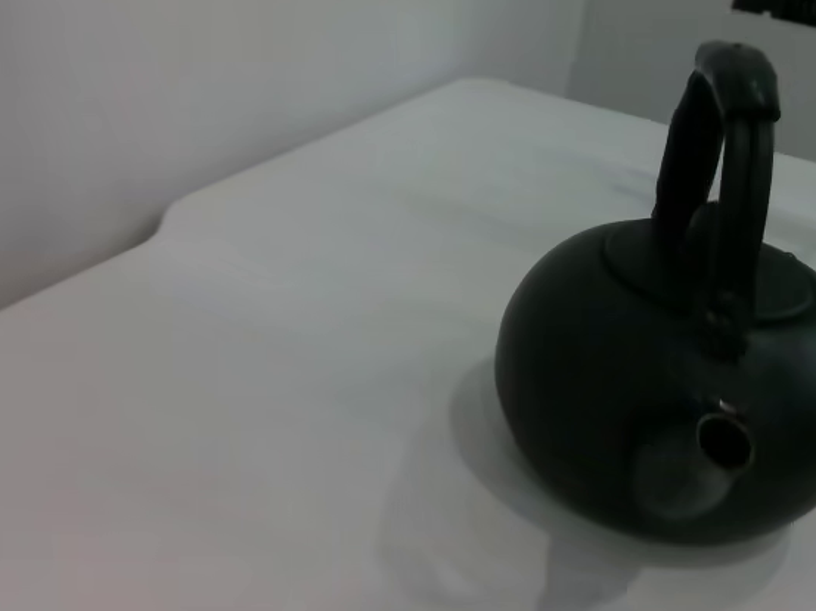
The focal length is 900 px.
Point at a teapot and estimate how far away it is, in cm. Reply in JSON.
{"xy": [686, 374], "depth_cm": 26.8}
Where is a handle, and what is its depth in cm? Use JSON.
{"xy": [729, 108], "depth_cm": 25.9}
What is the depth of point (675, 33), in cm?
91.8
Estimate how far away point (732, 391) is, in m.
0.267
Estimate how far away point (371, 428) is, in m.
0.348
